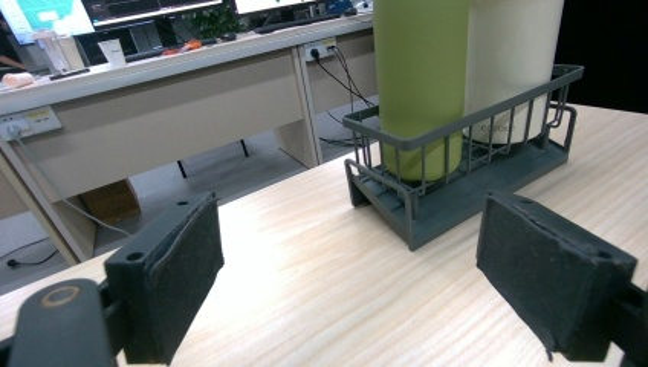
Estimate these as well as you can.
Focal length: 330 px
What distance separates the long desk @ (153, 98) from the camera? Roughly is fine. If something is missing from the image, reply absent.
134 cm
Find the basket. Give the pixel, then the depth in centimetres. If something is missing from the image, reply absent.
(459, 190), 32 cm
